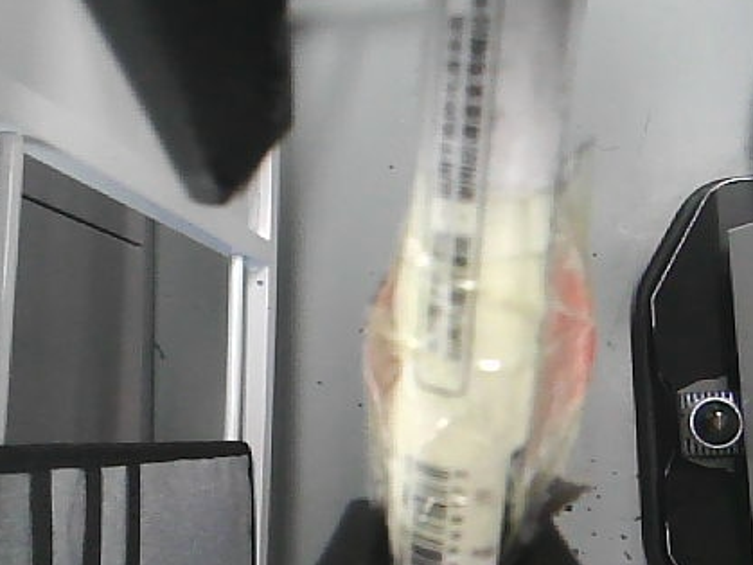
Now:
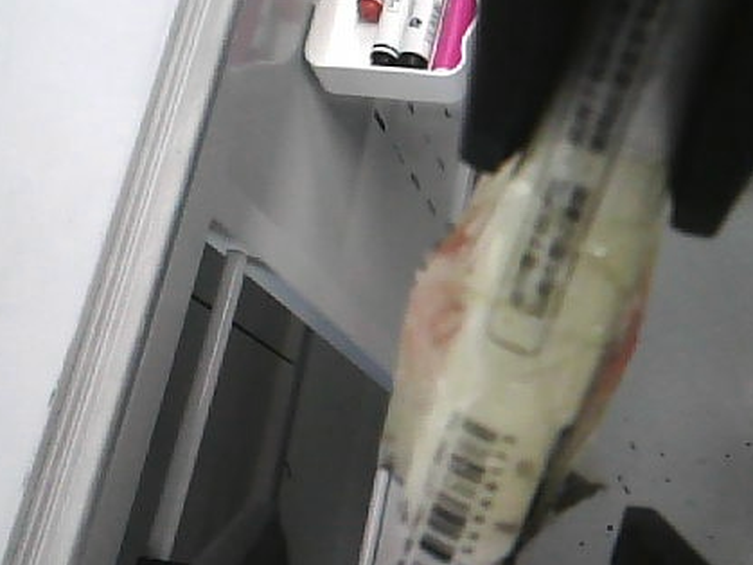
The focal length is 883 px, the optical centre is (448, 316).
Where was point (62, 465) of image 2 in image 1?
out of view
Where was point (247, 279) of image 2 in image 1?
[34, 161]
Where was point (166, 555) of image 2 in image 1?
[3, 446]
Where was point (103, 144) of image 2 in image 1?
out of view
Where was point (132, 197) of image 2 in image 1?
out of view
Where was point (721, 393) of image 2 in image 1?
hidden
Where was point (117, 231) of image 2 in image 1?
out of view
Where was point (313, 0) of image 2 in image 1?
out of view
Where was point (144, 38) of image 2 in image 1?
out of view
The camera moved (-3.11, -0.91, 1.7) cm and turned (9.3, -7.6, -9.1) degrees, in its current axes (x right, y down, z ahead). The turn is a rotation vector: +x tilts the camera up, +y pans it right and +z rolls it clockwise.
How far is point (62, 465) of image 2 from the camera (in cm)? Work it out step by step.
In image 1: out of view, so can't triangulate
Depth ≈ 26.2 cm
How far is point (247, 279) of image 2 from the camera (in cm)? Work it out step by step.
In image 1: (34, 161)
Lens distortion: small
Without the rotation = (34, 161) rotated by (-9.3, 7.6, 9.1) degrees = (192, 259)
Parallax in x = 192 - 247 = -55 px
Pixels from centre = 192 - 448 = -256 px
Depth = (focal length × move right - pixels from centre × move ahead) / parallax = (883 × (-3.11) - (-256) × 1.7) / (-55) = (-2746.13 - (-435.2)) / (-55) = -2310.93 / (-55) = 42.0 cm
